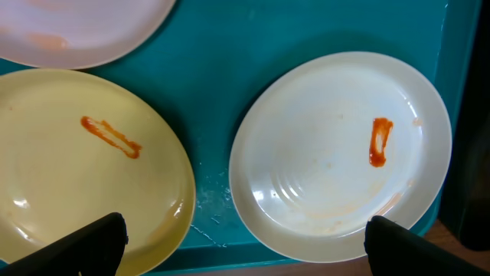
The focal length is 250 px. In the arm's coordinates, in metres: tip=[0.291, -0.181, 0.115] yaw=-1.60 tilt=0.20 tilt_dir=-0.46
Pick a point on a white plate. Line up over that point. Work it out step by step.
White plate: pixel (310, 190)
Where the gripper would land: (234, 146)
Gap right in the picture ≈ 0.070 m
Gap up in the picture ≈ -0.048 m
Picture right, in the arm's axes = (cos(yaw), sin(yaw)) = (cos(-1.60), sin(-1.60)) = (-0.029, -1.000)
Picture up, in the arm's axes = (-sin(yaw), cos(yaw)) = (1.000, -0.029)
Move = gap right * picture right + gap up * picture up = 0.070 * (-0.029, -1.000) + (-0.048) * (1.000, -0.029) = (-0.050, -0.069) m
Goal = tip + move = (0.291, -0.181) + (-0.050, -0.069) = (0.241, -0.250) m
Distance to move = sqrt((-0.050)^2 + (-0.069)^2) = 0.085 m
Lined up already (within 0.02 m)? 0.085 >= 0.02, so no
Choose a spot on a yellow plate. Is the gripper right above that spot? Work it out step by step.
Yellow plate: pixel (72, 179)
Where the gripper would land: (234, 146)
Gap right in the picture ≈ -0.136 m
Gap up in the picture ≈ -0.033 m
Picture right, in the arm's axes = (cos(yaw), sin(yaw)) = (cos(-1.60), sin(-1.60)) = (-0.029, -1.000)
Picture up, in the arm's axes = (-sin(yaw), cos(yaw)) = (1.000, -0.029)
Move = gap right * picture right + gap up * picture up = -0.136 * (-0.029, -1.000) + (-0.033) * (1.000, -0.029) = (-0.029, 0.137) m
Goal = tip + move = (0.291, -0.181) + (-0.029, 0.137) = (0.262, -0.044) m
Distance to move = sqrt((-0.029)^2 + 0.137^2) = 0.140 m
Lined up (within 0.02 m)? 0.140 >= 0.02, so no
